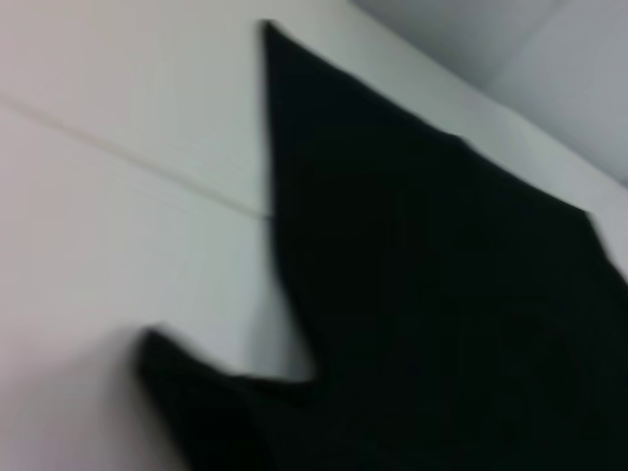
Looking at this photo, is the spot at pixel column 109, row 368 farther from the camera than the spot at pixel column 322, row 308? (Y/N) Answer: N
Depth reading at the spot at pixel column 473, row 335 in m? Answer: 0.424 metres
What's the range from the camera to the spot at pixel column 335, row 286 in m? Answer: 0.366 metres
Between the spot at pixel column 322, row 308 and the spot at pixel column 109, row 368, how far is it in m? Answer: 0.137 metres
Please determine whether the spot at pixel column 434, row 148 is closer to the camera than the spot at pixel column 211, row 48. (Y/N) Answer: N
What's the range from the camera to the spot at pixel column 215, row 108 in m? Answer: 0.428 metres
